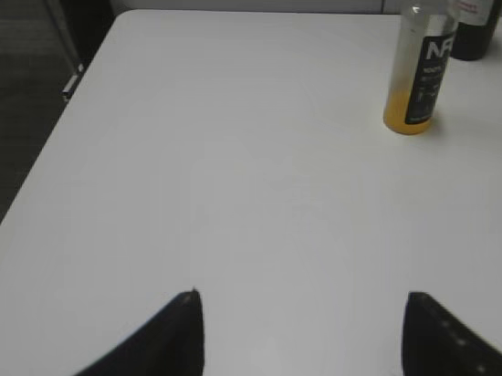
Input: how far forward along the gripper's axis is the bottle @ column 429, row 20 relative to the finger tips
Output: roughly 33.8 cm
Input: To aim the TCP right at the bottle @ column 429, row 20, is that up or down in the image?
Output: up
Input: Relative to my fingertips, how far to the side is the bottle @ column 429, row 20?
Output: right by 11.7 cm
